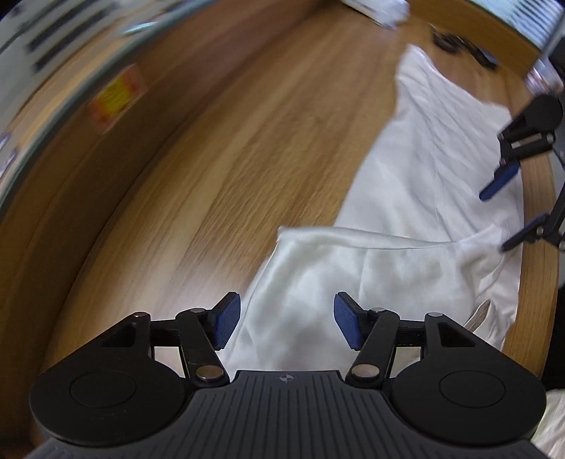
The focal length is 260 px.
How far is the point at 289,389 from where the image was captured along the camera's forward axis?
55mm

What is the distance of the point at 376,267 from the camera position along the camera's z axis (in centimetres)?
22.2

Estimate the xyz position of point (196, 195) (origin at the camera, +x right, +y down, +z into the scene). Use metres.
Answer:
(-0.091, -0.041, 0.255)

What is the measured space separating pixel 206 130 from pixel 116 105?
0.116m

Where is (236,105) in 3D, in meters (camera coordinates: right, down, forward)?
(-0.062, -0.161, 0.296)

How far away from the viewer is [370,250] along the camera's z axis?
8.92 inches

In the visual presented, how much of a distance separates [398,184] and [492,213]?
0.140m

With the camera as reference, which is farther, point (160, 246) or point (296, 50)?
point (296, 50)

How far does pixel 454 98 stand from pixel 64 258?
0.564 meters

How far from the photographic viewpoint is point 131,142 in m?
0.230

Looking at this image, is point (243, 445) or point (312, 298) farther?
point (312, 298)

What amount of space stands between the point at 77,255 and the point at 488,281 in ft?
1.438

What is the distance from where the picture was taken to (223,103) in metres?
0.299

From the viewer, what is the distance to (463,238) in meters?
0.235

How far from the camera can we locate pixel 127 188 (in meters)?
0.254

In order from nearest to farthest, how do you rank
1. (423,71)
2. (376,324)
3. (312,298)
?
(376,324) → (312,298) → (423,71)

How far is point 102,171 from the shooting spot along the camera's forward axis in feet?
0.688

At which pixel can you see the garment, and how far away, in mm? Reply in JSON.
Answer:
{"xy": [423, 176], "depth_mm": 246}
